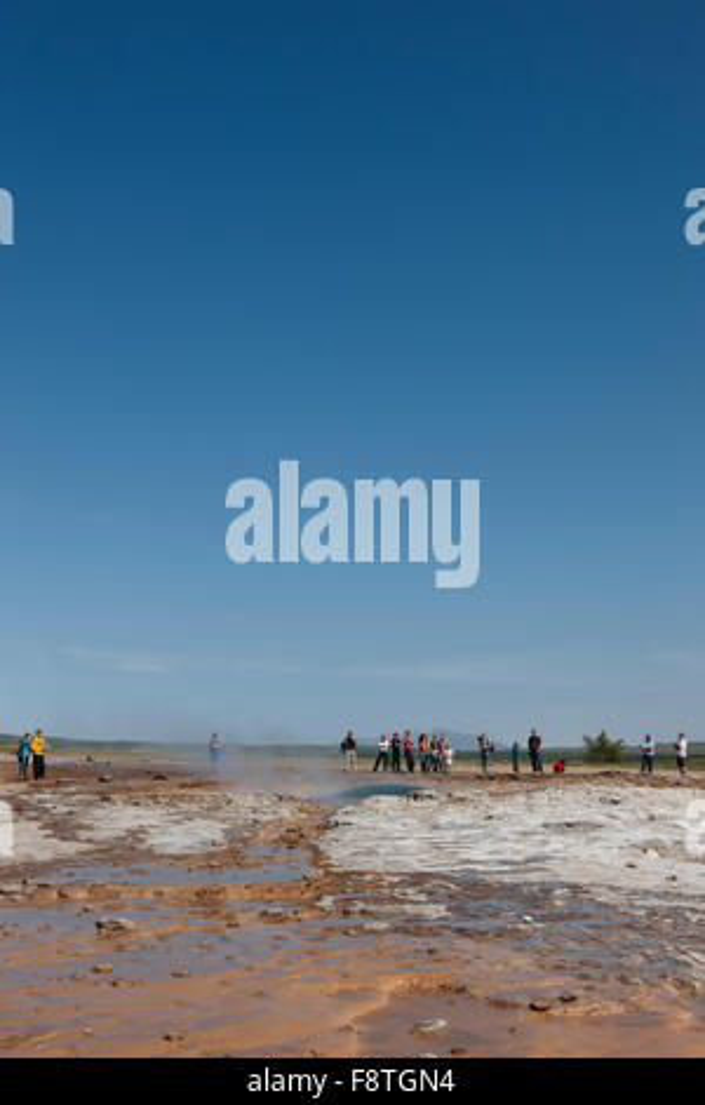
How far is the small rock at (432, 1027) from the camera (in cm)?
634.8
